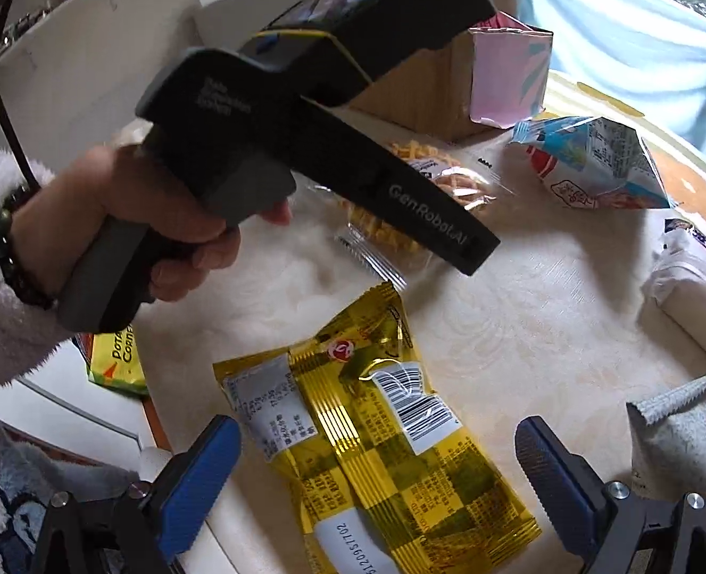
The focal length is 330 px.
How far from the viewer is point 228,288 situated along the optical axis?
0.18 m

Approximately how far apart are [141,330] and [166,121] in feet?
0.52

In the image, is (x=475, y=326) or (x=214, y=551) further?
(x=475, y=326)

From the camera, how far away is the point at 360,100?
0.976 feet

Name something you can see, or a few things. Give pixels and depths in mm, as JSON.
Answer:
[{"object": "gold bag", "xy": [375, 452], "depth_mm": 95}]

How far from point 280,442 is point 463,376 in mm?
82

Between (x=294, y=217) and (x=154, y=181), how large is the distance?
131mm

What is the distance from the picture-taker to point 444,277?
16.8 centimetres

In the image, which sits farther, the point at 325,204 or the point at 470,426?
the point at 325,204

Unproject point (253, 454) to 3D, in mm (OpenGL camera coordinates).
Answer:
(-45, -71, -124)

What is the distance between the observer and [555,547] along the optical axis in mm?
80

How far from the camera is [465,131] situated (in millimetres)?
239

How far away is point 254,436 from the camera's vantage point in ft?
0.35

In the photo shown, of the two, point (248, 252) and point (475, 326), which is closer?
point (475, 326)

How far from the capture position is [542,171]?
179mm

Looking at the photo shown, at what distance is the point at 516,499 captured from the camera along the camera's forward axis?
83 mm

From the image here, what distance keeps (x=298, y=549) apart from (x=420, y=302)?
0.417ft

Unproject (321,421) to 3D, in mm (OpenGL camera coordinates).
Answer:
(-11, -45, -103)
